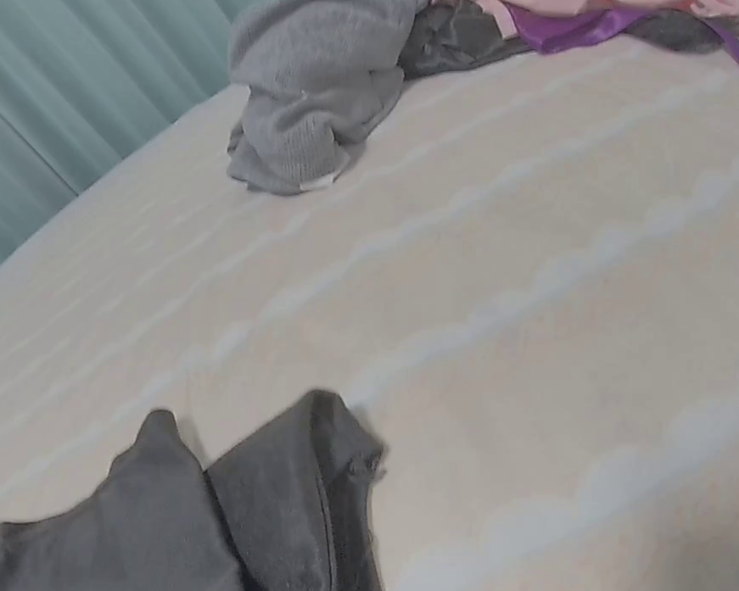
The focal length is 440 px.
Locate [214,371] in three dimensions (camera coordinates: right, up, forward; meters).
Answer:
(-0.077, -0.037, 0.209)

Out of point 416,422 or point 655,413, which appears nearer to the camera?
point 655,413

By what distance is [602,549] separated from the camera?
9.6 centimetres

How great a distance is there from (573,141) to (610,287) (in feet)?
0.373

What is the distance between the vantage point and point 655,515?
0.320 feet

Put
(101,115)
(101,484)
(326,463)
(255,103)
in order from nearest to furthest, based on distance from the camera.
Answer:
(326,463)
(101,484)
(255,103)
(101,115)

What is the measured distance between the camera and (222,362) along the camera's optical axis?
211mm

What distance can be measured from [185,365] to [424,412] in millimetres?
142

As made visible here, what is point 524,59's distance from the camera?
13.95 inches

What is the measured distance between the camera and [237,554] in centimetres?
11.6

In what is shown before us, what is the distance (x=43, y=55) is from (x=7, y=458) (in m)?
1.534

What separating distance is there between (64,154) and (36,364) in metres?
1.401

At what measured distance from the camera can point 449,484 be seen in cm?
12.5

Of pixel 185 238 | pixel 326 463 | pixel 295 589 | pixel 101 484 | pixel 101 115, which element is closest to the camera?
pixel 295 589

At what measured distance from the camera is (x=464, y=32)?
0.388 metres

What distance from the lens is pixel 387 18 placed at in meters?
0.375

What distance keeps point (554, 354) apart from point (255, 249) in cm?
20.2

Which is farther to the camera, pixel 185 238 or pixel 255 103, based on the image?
pixel 185 238

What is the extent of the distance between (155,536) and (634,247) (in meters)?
0.209

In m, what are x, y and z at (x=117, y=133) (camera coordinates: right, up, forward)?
(-0.838, 0.613, 1.384)

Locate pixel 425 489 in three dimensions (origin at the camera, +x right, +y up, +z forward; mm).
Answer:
(19, -57, 126)

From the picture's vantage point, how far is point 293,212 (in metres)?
0.303

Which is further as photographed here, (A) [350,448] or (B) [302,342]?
(B) [302,342]
